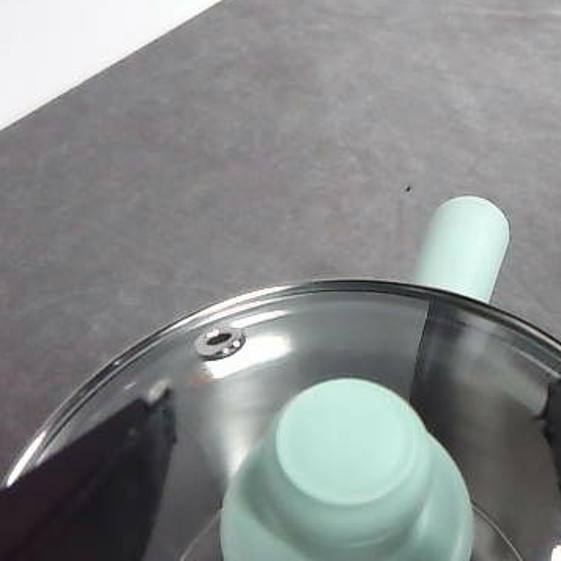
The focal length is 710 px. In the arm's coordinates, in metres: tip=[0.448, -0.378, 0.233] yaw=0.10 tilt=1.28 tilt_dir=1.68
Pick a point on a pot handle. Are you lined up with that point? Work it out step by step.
Pot handle: at (467, 237)
Spot straight below the gripper: (369, 432)
Error right in the image: about 0.034 m
Error up in the image: about 0.128 m
Image right, in the arm's axes = (cos(yaw), sin(yaw)) = (cos(0.10), sin(0.10)) = (0.995, 0.100)
Image up, in the arm's axes = (-sin(yaw), cos(yaw)) = (-0.100, 0.995)
Move = error right * image right + error up * image up = 0.034 * (0.995, 0.100) + 0.128 * (-0.100, 0.995) = (0.021, 0.131) m
New position = tip + move = (0.448, -0.378) + (0.021, 0.131) = (0.469, -0.247) m
Distance to move = sqrt(0.021^2 + 0.131^2) = 0.133 m
Lined up (within 0.02 m)? 0.133 >= 0.02, so no
